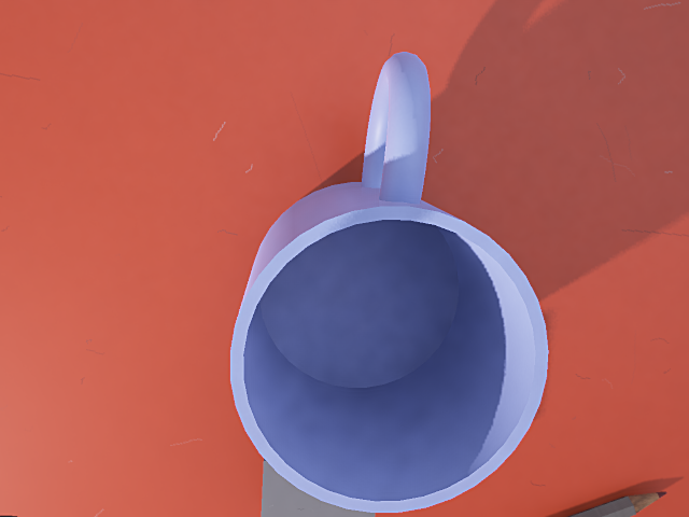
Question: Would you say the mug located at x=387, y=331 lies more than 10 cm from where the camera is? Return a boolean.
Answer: True

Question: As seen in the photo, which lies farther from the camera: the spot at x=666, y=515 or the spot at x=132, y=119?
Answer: I'd go with the spot at x=666, y=515.

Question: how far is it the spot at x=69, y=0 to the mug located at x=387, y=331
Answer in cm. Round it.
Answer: Estimated: 15 cm.

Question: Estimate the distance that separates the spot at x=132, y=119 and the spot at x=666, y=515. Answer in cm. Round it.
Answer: They're about 24 cm apart.

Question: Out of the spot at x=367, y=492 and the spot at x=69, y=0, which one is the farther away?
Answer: Farther: the spot at x=69, y=0

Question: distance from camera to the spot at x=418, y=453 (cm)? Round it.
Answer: About 18 cm from the camera.

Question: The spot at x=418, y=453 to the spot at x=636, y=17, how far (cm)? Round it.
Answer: About 16 cm apart.

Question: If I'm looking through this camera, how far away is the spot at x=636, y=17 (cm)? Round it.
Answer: It's 23 cm away.

